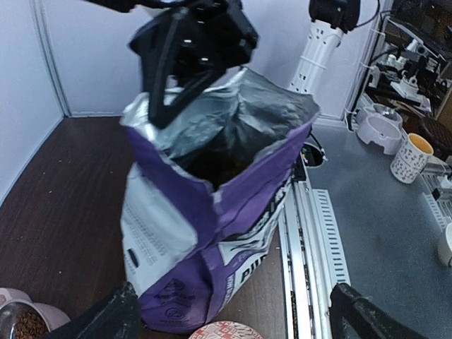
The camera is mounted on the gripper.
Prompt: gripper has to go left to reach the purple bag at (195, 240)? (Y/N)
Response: Y

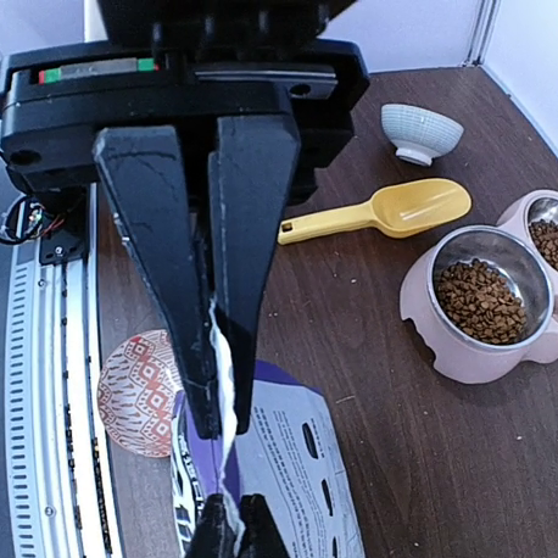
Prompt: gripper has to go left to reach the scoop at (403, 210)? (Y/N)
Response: N

